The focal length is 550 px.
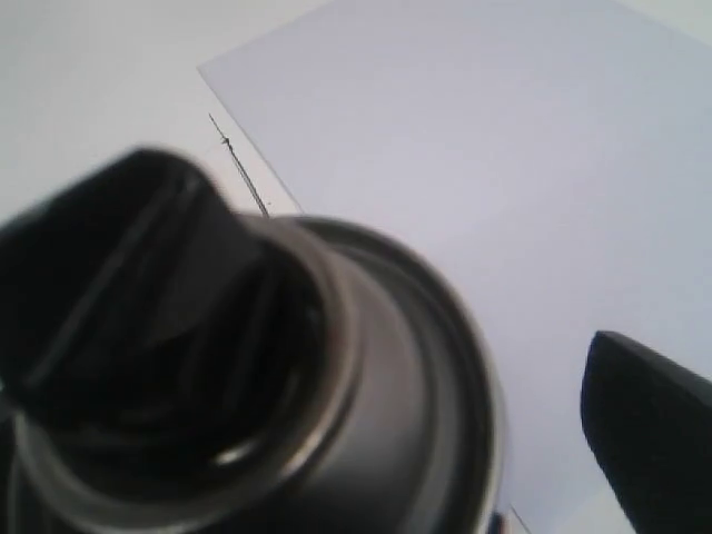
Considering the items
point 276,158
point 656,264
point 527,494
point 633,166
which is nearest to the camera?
point 527,494

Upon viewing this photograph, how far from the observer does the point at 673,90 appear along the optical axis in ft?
0.88

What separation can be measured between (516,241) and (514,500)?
0.10m

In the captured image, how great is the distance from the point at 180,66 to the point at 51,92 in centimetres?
8.7

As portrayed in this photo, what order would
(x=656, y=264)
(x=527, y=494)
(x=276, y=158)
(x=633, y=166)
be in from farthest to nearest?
(x=276, y=158) → (x=633, y=166) → (x=656, y=264) → (x=527, y=494)

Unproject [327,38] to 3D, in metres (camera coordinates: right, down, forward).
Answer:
(-0.017, -0.127, 0.340)

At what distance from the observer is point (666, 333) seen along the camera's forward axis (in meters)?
0.20

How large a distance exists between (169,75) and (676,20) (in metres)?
0.29

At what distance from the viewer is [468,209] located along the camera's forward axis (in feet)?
0.81

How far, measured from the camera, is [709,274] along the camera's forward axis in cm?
21.0

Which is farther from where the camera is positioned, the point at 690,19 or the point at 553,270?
the point at 690,19

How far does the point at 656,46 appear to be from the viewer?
28.7 cm

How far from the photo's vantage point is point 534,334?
8.16 inches

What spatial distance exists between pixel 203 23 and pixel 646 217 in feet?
0.99

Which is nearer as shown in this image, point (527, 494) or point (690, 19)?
point (527, 494)

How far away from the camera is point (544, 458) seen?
182mm

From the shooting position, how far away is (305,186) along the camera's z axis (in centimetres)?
27.1

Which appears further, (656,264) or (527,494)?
(656,264)

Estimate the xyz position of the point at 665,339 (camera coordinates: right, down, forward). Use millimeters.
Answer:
(111, 34, 198)

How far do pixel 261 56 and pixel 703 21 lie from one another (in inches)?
9.72

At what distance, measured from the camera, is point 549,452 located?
183mm

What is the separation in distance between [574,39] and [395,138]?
4.55 inches

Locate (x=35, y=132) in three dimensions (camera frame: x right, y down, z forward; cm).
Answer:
(-19.4, -6.8, 33.6)
